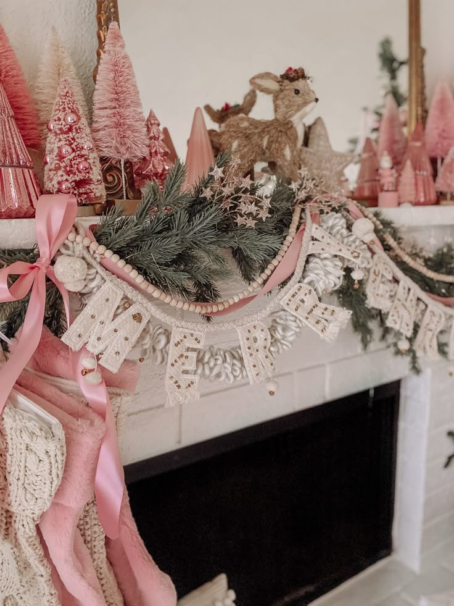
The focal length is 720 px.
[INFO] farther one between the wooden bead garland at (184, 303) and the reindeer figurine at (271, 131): the reindeer figurine
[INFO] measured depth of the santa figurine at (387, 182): 1.88 m
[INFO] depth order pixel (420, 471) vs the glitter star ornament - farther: pixel (420, 471)
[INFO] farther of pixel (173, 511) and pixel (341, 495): pixel (341, 495)
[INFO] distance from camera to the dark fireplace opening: 1.92 m
